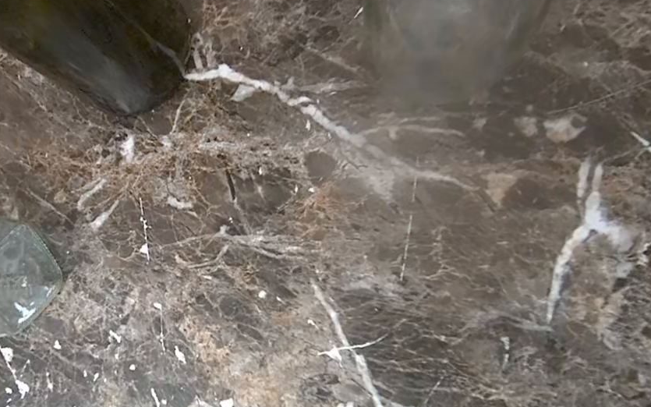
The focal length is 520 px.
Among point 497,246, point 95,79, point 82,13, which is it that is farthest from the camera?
point 497,246

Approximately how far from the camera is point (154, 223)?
0.288 meters

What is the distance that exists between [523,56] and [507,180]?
0.173 ft

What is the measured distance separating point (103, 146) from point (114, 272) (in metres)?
0.072

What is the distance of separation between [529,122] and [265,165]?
0.126 m

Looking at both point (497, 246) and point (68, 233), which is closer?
point (497, 246)

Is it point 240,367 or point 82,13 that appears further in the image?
point 240,367

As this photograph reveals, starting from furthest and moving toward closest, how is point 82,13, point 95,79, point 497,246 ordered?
point 497,246
point 95,79
point 82,13

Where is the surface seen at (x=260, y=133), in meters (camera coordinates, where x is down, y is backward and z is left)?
(-0.035, -0.290, 0.038)

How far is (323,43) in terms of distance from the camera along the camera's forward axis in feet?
0.966

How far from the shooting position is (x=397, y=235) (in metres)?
0.276

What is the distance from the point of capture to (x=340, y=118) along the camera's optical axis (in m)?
0.288

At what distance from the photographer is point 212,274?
0.281 meters

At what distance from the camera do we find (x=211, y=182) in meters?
0.289

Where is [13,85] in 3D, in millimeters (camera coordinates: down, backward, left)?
(-73, -310, 203)

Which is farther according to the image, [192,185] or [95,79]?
[192,185]

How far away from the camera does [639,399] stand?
258 millimetres

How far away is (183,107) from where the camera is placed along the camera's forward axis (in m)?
0.297

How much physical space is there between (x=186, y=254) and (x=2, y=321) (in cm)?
11.2

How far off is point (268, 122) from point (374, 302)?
105 millimetres

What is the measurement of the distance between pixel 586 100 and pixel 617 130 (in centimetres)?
1.8

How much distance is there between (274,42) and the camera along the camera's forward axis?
11.70 inches

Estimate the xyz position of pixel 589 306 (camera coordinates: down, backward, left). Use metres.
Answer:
(0.044, -0.265, -0.112)
